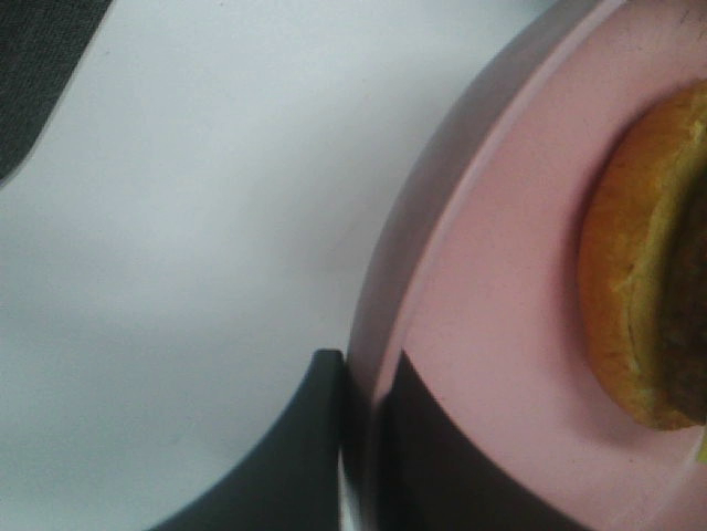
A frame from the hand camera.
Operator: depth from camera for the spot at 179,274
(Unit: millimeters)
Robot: About 204 mm.
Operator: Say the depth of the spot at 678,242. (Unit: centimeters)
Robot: About 13.9 cm.
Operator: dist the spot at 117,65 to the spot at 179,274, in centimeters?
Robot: About 7.4 cm.
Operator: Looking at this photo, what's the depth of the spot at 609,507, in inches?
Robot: About 6.6 in.
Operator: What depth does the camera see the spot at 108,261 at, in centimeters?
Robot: About 19.2 cm.
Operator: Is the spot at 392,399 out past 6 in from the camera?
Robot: No.
